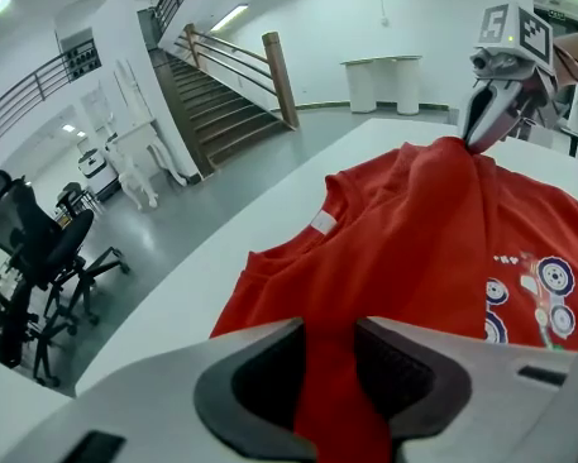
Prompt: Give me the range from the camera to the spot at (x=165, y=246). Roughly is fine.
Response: 4 ft

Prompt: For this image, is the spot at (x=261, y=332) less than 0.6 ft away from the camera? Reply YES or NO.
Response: YES

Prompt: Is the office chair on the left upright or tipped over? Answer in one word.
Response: Upright

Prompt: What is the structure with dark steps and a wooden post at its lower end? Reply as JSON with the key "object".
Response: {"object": "staircase"}

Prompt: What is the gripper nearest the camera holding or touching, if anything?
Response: It has part of the red fabric between its fingers.

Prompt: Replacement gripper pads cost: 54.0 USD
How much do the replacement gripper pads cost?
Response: The replacement gripper pads cost 54.0 USD.

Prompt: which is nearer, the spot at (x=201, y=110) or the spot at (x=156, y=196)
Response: the spot at (x=156, y=196)

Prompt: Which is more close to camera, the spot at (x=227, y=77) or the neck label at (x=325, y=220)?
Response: the neck label at (x=325, y=220)

